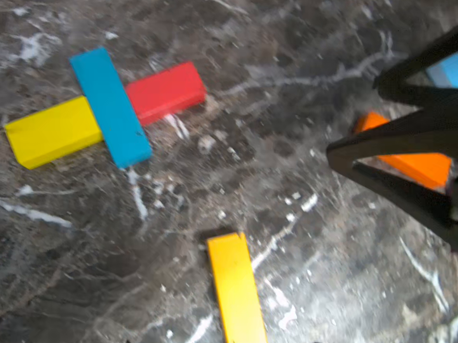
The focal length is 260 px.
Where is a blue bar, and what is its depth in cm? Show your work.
Position in the image: (129, 149)
Endpoints: (86, 52), (136, 163)
Size in pixels = √((136 − 86)² + (163 − 52)²) = 122 px
Physical size ≈ 9.2 cm
Depth = focal length × physical size / size in pixels = 260 × 9.2 / 122 = 19.6 cm
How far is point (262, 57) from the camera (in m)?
0.25
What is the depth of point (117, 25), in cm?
23.1
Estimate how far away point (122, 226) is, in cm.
20.4
